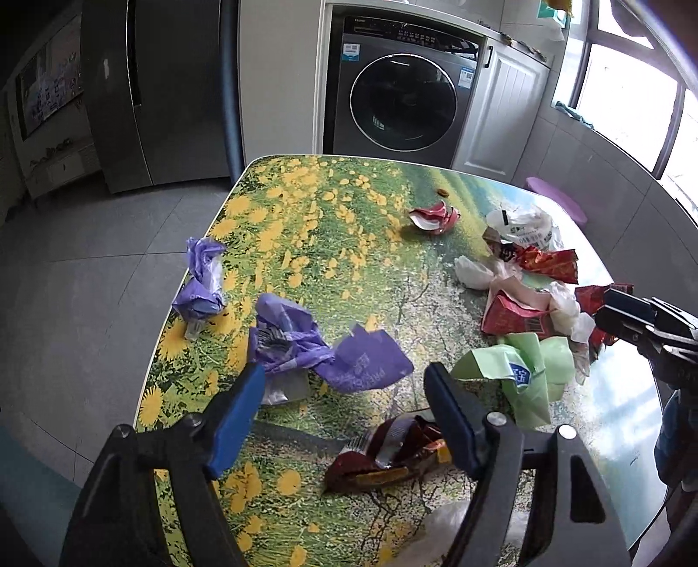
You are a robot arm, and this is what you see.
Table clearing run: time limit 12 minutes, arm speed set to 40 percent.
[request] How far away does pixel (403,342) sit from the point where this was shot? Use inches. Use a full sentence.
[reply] From the lens, pixel (403,342) is about 7.5in away.
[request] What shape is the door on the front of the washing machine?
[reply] The washing machine's door is round.
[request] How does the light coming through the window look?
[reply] Very bright and washed out
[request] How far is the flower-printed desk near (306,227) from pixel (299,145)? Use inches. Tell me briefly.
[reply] Straight-line distance, the flower-printed desk near (306,227) to pixel (299,145): 38.5in.
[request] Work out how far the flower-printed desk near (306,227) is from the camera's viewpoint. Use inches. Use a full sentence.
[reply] The depth of the flower-printed desk near (306,227) is 10.4in.
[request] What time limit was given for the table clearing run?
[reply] 12 minutes
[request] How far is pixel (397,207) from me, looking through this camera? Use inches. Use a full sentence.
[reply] The range from the camera to pixel (397,207) is 11.8in.
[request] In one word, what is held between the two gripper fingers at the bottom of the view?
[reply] Nothing
